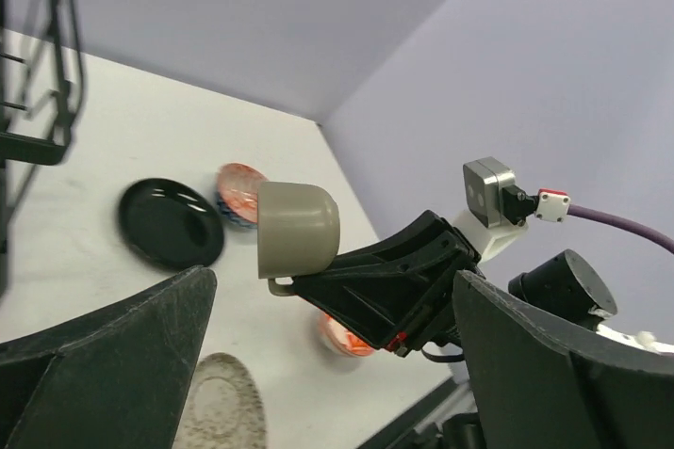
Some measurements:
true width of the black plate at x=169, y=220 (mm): 145
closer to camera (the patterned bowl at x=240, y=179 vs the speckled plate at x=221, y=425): speckled plate
